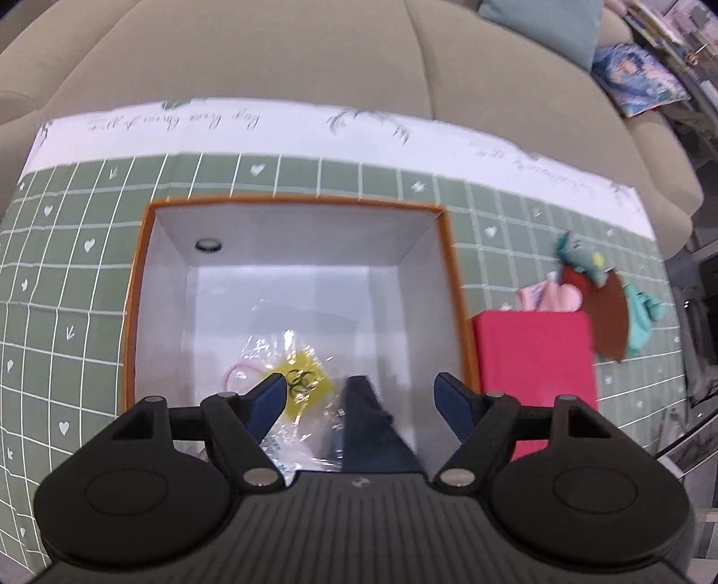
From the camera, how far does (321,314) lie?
0.307m

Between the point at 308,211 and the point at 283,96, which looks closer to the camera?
the point at 308,211

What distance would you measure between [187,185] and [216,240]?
0.412ft

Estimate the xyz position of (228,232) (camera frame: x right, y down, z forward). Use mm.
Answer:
(-102, -53, 241)

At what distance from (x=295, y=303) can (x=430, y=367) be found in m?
0.133

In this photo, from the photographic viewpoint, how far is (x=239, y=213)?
0.216 metres

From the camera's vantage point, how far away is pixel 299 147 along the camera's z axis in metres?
0.362

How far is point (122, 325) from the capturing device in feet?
0.848

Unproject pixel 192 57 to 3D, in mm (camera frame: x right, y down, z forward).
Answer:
(-276, -400, 387)

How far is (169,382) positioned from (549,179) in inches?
22.53

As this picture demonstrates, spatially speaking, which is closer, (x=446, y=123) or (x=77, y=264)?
(x=77, y=264)

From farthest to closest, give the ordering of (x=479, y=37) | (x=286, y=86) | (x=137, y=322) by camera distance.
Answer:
(x=479, y=37) → (x=286, y=86) → (x=137, y=322)

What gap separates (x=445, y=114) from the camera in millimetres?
459

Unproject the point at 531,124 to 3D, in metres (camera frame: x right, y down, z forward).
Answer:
(0.321, -0.333, 0.504)

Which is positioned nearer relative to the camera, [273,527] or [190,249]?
[273,527]

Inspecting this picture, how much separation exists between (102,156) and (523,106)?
71.0 centimetres

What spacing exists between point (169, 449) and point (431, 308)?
224 mm

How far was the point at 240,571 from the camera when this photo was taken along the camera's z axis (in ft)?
0.118

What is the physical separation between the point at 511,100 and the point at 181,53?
1.993 ft

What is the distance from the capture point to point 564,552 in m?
0.035

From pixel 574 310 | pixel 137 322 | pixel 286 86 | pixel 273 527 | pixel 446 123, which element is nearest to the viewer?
pixel 273 527

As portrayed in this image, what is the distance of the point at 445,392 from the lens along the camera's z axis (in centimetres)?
12.3

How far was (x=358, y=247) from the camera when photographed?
0.287 meters
